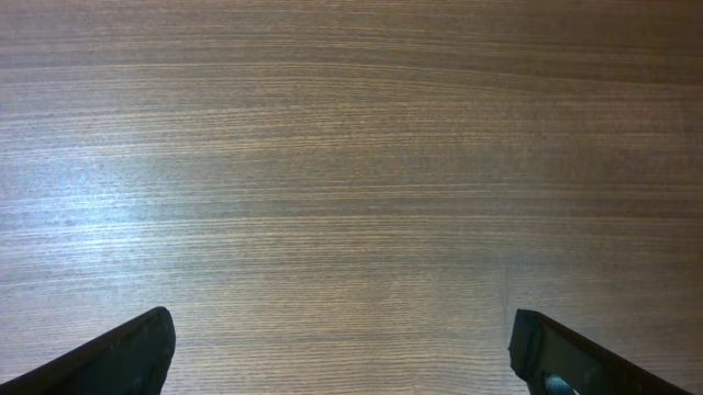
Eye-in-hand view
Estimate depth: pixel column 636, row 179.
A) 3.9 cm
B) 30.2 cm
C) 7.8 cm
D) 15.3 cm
B
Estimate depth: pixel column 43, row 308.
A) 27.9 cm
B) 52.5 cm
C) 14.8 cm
A
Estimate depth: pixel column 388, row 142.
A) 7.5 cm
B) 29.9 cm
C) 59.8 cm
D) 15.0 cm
B
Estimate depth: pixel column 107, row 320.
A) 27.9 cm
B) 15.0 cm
A
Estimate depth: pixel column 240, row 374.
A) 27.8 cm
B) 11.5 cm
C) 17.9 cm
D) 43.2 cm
A
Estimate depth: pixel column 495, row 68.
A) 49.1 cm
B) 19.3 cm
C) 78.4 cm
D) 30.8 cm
D
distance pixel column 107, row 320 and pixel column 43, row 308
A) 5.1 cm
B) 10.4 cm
A
